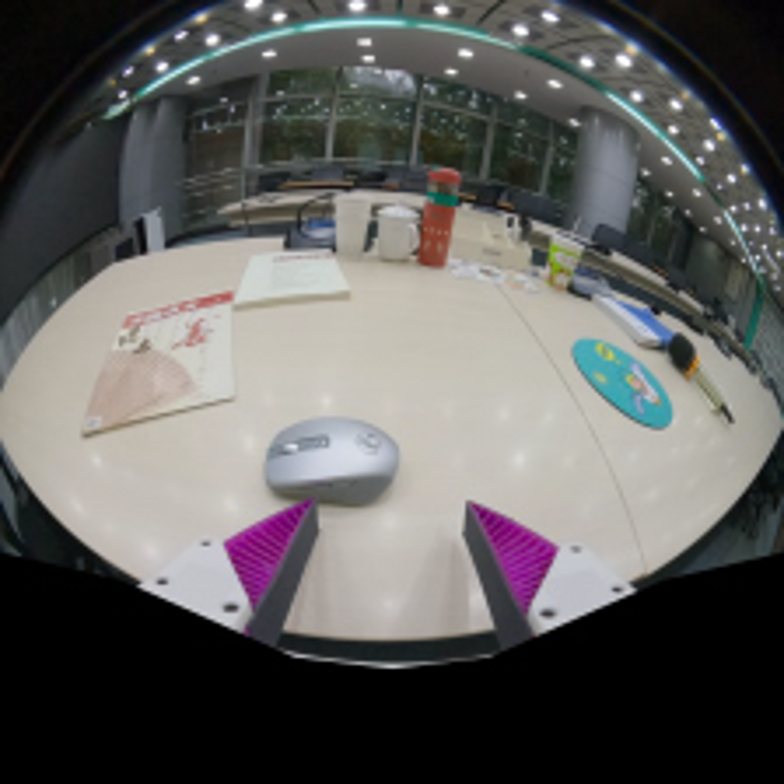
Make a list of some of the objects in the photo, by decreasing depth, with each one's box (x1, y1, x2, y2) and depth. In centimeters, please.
- white mug: [378, 206, 420, 262]; 55.8 cm
- white plastic cup: [336, 196, 371, 256]; 53.7 cm
- red tumbler: [420, 168, 462, 266]; 50.8 cm
- white book: [234, 252, 350, 308]; 48.0 cm
- teal round mouse pad: [574, 340, 672, 430]; 39.1 cm
- red white magazine: [84, 290, 234, 434]; 30.4 cm
- silver computer mouse: [266, 416, 399, 508]; 19.8 cm

